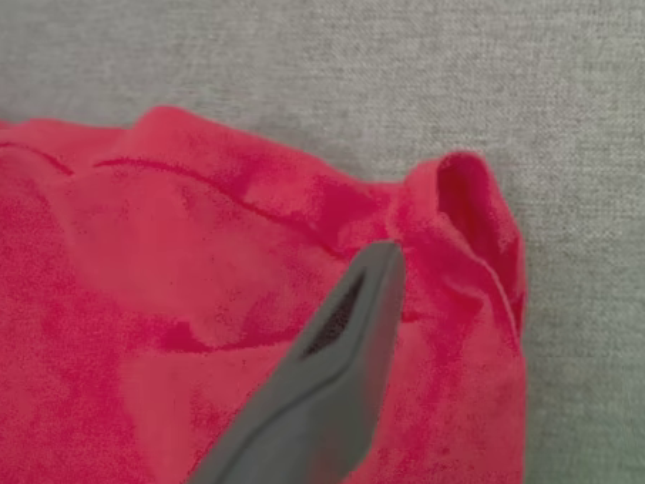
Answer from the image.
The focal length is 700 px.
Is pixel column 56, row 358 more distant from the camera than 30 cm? No.
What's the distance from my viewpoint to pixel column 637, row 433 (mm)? Approximately 122 mm.
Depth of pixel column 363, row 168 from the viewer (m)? Approximately 0.164 m.
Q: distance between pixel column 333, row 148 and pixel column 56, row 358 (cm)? Approximately 7.1 cm.
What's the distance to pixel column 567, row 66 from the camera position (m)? Approximately 0.153 m.
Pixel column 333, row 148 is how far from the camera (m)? Approximately 0.168 m.
